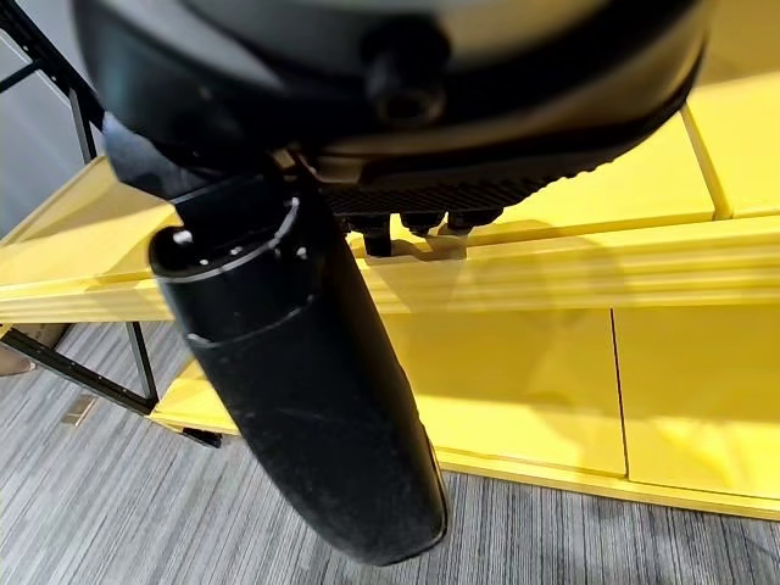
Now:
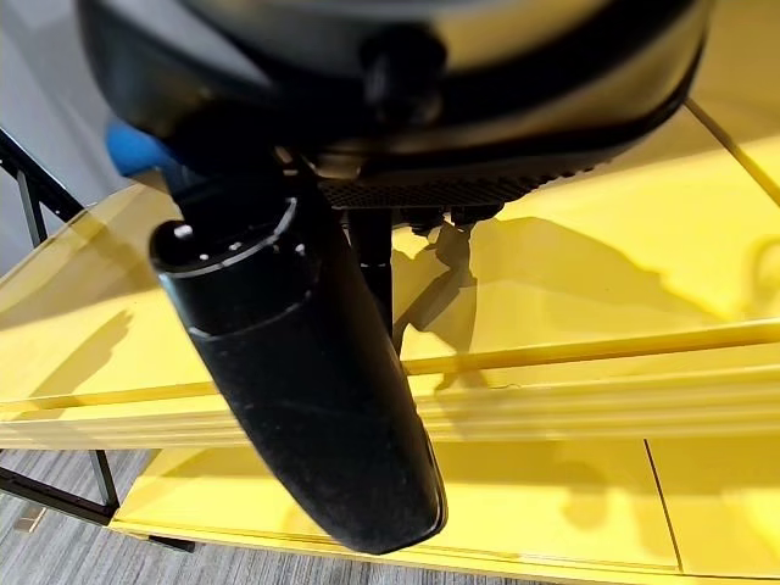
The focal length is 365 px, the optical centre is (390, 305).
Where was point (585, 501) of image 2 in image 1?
[552, 417]
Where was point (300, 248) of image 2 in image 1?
on the gripper
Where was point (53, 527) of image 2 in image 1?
[96, 422]
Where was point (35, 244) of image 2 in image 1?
[87, 162]
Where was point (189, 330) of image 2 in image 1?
on the gripper
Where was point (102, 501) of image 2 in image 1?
[145, 395]
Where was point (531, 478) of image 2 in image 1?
[512, 396]
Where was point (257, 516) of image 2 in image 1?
hidden
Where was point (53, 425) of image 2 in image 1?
[129, 295]
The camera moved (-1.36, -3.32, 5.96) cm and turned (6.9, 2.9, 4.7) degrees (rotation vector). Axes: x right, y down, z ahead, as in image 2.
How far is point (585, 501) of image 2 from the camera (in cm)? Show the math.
Match in image 1: (552, 417)
Lens distortion: small
Corrected for the turn = (552, 417) rotated by (-6.9, -2.9, -4.7) degrees = (547, 451)
Disparity in y = 451 - 501 = -50 px
Pixels from centre = 451 - 305 = 146 px
Depth = (focal length · move down - pixels from centre · move ahead) / disparity = (365 · (-3.32) - 146 · 5.96) / (-50) = (-1211.8 - 870.16) / (-50) = -2081.96 / (-50) = 41.6 cm
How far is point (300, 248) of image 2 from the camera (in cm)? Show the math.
Match in image 1: it moves with the camera, so can't triangulate
Estimated depth ≈ 5.9 cm
